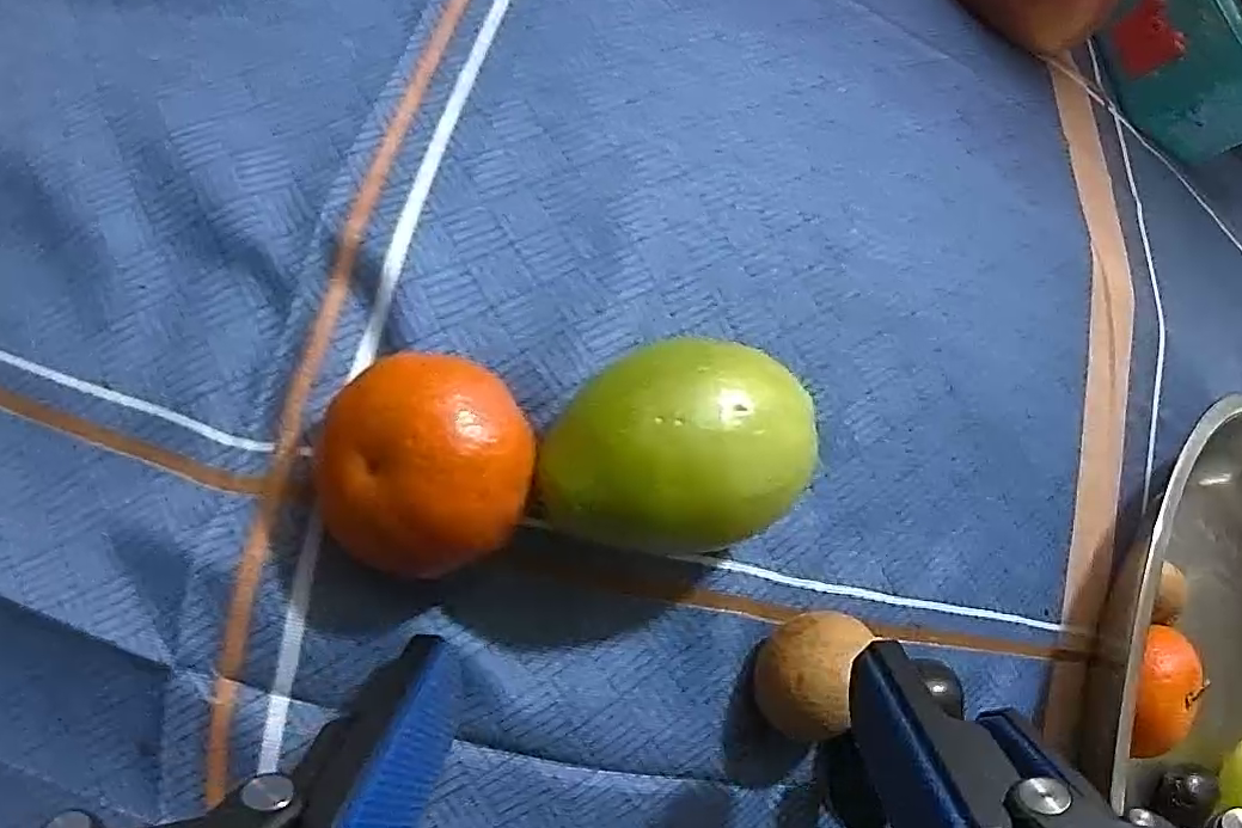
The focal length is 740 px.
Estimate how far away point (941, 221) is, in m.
0.184
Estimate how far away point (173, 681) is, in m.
0.103
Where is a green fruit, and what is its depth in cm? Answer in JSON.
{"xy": [685, 445], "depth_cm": 11.3}
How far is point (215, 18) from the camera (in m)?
0.125
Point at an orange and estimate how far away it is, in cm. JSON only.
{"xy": [427, 449], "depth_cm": 10.4}
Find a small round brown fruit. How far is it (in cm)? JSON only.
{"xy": [805, 660], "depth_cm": 13.3}
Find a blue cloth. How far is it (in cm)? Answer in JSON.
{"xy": [41, 196], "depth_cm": 10.6}
